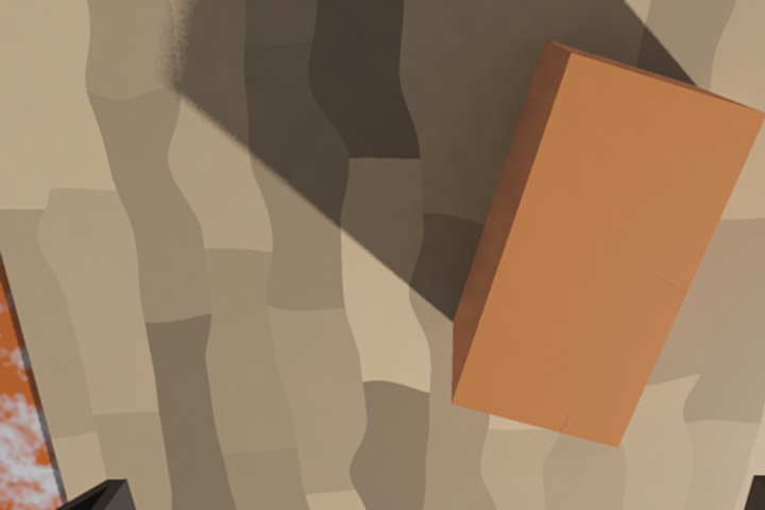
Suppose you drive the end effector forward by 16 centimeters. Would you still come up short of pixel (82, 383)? no
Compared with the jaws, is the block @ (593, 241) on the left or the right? right
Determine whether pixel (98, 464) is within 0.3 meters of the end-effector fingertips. yes
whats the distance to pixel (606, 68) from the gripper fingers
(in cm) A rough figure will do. 8 centimeters
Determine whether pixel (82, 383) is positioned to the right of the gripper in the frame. no
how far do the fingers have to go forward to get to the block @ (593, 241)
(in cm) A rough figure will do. 4 centimeters
